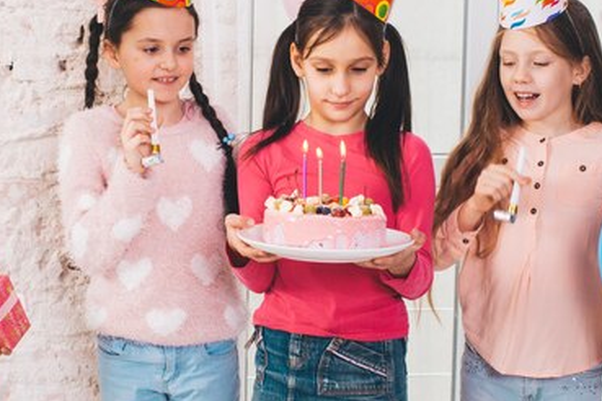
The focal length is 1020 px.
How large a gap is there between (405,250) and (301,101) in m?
0.50

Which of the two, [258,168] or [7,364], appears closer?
[258,168]

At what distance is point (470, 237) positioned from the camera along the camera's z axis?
6.06ft

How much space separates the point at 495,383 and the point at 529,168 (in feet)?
1.29

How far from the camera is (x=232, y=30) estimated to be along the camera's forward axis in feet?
6.87

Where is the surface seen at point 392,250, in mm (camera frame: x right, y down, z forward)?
(138, 75, 1548)

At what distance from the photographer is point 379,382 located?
174 cm

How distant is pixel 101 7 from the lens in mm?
1856

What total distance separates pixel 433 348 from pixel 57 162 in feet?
3.13

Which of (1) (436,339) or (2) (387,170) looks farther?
(1) (436,339)

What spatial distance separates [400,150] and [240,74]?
1.65 feet

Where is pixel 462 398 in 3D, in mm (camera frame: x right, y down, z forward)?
(304, 373, 1943)

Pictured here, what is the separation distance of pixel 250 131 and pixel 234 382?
57 centimetres

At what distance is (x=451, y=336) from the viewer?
239 centimetres

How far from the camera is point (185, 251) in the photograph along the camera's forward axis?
5.98 ft

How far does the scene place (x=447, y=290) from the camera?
239 centimetres

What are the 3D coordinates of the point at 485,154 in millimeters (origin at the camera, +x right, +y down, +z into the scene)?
(343, -87, 1911)

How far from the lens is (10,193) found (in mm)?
2069

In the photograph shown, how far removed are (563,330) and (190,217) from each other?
69 cm

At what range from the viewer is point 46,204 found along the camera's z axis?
2087 mm
